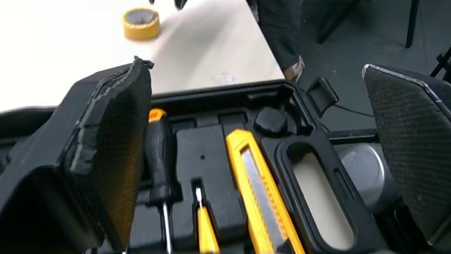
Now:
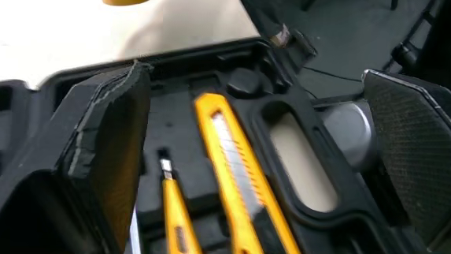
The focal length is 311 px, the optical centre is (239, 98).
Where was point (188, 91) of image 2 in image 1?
[220, 126]
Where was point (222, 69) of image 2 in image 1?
[250, 106]
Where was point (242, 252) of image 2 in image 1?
out of view
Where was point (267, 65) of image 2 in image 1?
[292, 107]
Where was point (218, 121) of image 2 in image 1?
[246, 157]
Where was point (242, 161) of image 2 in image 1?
[268, 196]
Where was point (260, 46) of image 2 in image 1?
[286, 88]
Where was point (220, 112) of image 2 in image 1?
[249, 148]
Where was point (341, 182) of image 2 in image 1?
[358, 223]
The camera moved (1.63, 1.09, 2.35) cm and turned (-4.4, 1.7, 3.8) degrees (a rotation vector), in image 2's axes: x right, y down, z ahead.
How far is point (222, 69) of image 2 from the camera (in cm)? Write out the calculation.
Same point in image 1: (250, 106)
Lens distortion: small
With the camera's turn undone = (250, 106) rotated by (4.4, -1.7, -3.8) degrees = (240, 82)
Parallax in x = 240 - 222 = 18 px
Pixels from centre = 240 - 239 = 1 px
Depth = (focal length * move right - pixels from centre * move ahead) / parallax = (311 * 1.63 - 1 * 2.35) / 18 = (506.93 - 2.35) / 18 = 504.58 / 18 = 28.0 cm
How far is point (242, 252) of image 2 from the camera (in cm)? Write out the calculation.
Same point in image 1: out of view, so can't triangulate
Depth ~ 17.2 cm
